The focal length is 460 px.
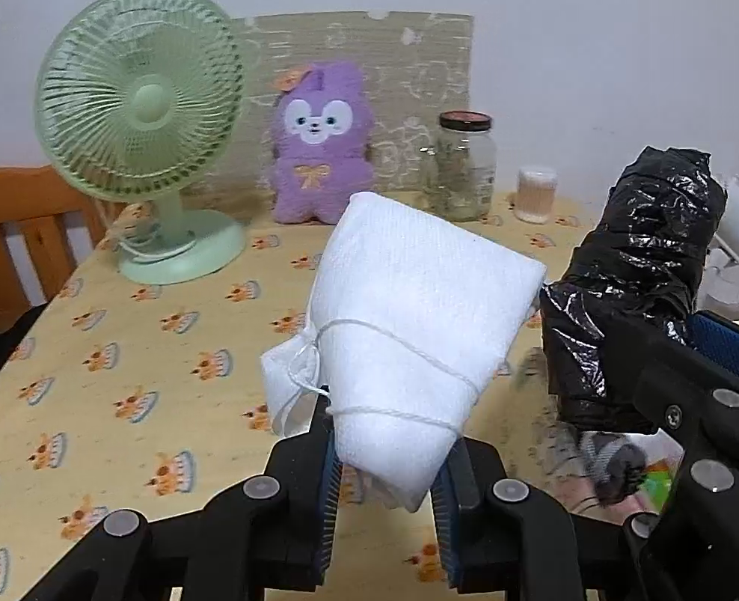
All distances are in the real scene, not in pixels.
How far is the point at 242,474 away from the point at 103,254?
1.373ft

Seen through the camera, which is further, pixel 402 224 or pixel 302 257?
pixel 302 257

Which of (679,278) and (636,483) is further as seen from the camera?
(636,483)

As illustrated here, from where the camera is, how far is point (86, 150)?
1.151 ft

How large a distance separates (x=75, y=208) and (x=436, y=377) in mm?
760

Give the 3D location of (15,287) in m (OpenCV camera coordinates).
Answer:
(-0.711, -0.018, 0.724)

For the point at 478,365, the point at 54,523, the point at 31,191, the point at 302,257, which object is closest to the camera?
the point at 478,365

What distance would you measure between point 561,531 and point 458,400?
0.132ft

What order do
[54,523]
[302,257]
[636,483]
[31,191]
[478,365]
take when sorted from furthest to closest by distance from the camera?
[31,191] > [302,257] > [54,523] > [636,483] > [478,365]

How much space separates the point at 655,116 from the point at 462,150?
0.407 meters

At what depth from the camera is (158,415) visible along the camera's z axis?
329 mm

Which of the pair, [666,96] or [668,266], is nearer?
[668,266]

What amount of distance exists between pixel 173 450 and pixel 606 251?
302 millimetres

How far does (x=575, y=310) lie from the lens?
12.0 centimetres

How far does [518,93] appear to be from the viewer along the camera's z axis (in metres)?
0.626

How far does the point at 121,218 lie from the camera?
0.645 m

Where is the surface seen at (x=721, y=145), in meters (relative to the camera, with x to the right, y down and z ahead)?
(0.686, -0.295, 0.667)

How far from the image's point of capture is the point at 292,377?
115 mm

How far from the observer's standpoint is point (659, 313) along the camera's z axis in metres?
0.116

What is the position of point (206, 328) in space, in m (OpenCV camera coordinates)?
(-0.155, 0.028, 0.421)

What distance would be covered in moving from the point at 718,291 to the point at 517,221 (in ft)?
1.366

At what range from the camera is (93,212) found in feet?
2.122

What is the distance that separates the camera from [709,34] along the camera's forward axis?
549 millimetres
